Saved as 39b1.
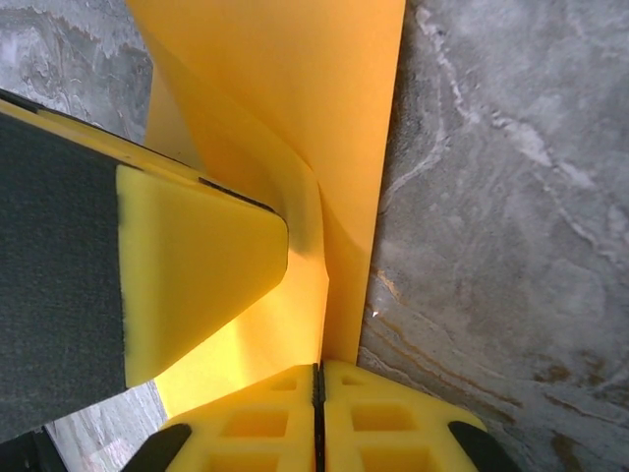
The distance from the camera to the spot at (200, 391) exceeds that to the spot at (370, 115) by 0.063 m.
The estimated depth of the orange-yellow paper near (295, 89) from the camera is 0.086 m.
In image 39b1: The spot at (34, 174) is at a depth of 0.052 m.
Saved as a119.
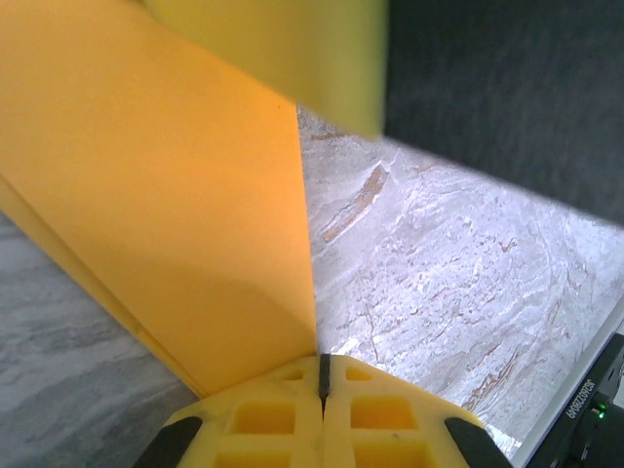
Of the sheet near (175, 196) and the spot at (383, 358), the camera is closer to the sheet near (175, 196).
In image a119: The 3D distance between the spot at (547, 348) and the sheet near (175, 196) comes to 0.231 m.
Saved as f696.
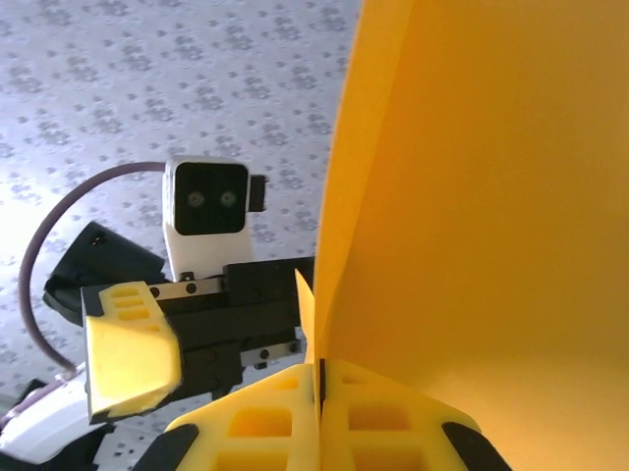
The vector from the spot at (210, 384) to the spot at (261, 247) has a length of 0.536 m.
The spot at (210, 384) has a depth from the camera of 0.210 m.
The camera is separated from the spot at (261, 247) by 0.740 m.
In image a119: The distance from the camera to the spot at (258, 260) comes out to 0.075 m.
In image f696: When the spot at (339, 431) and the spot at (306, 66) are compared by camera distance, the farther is the spot at (306, 66).
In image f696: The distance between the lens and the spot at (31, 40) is 0.576 m.
